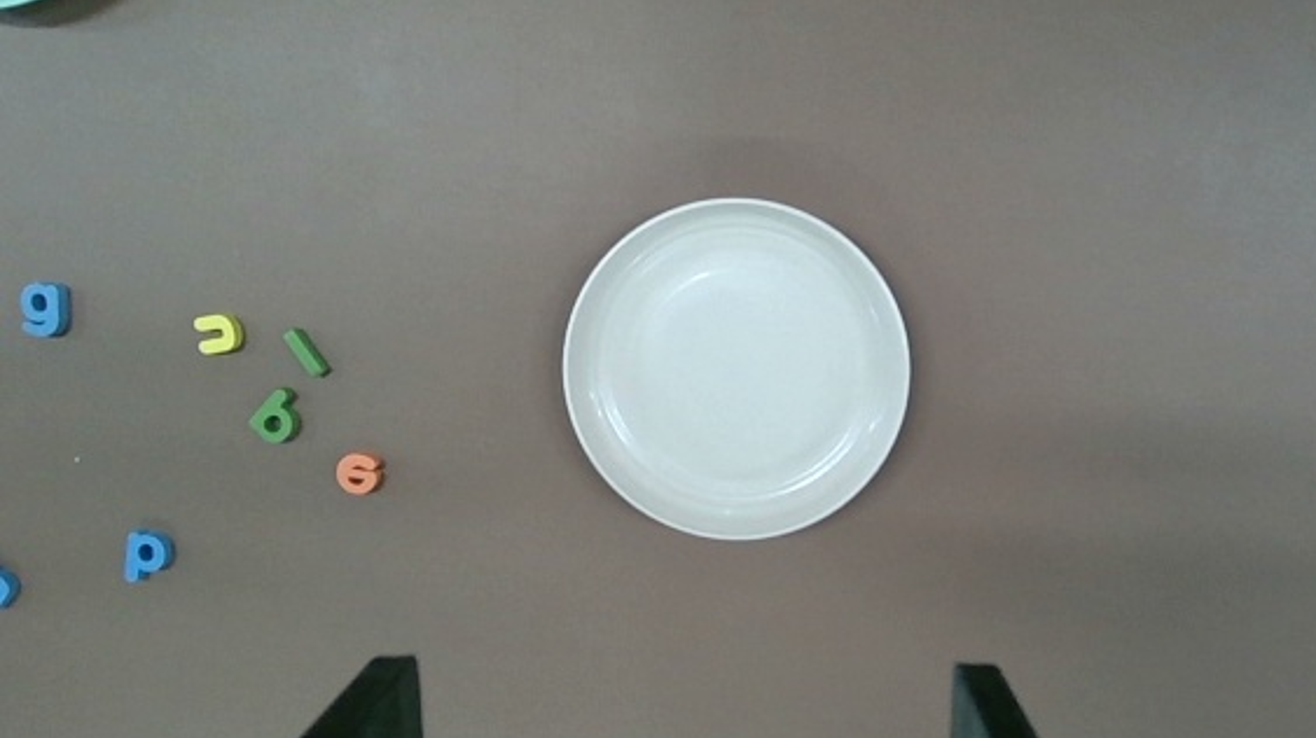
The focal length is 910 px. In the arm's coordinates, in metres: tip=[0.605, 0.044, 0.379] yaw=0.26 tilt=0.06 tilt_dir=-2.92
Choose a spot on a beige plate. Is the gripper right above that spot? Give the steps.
Beige plate: pixel (735, 370)
Spot straight below the gripper: (765, 382)
Error right in the picture ≈ -0.018 m
Error up in the picture ≈ 0.008 m
Picture right, in the arm's axes = (cos(yaw), sin(yaw)) = (cos(0.26), sin(0.26)) = (0.966, 0.257)
Picture up, in the arm's axes = (-sin(yaw), cos(yaw)) = (-0.257, 0.966)
Move = error right × picture right + error up × picture up = -0.018 × (0.966, 0.257) + 0.008 × (-0.257, 0.966) = (-0.019, 0.003) m
Target = tip + move = (0.605, 0.044) + (-0.019, 0.003) = (0.586, 0.047) m
Distance to move = √((-0.019)² + 0.003²) = 0.019 m
Lined up (within 0.02 m)? 0.019 < 0.02, so yes
